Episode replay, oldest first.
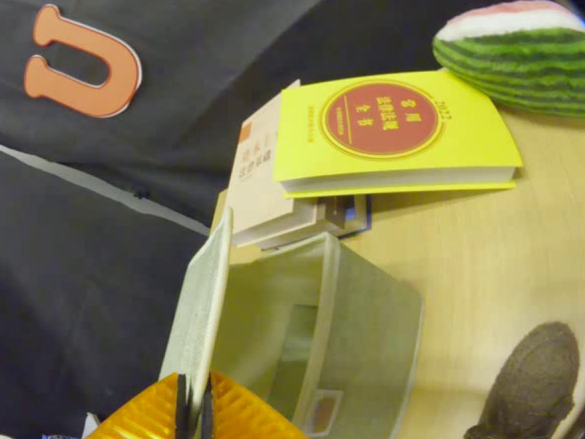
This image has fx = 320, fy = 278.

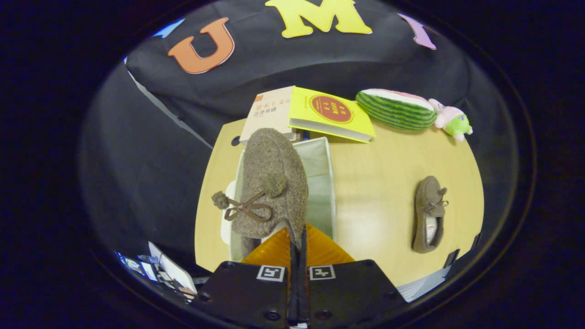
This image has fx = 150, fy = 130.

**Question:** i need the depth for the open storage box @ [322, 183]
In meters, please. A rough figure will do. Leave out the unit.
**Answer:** 0.39

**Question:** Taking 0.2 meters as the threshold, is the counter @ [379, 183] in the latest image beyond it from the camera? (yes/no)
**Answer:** yes

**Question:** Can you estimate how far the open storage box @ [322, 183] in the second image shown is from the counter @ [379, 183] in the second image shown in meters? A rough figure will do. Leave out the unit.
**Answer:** 0.16

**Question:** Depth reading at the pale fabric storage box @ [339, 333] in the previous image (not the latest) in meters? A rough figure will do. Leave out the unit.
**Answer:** 0.20

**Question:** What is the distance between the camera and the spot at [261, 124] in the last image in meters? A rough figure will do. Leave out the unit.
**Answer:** 0.41

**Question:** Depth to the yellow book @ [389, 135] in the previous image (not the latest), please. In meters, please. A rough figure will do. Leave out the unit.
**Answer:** 0.32

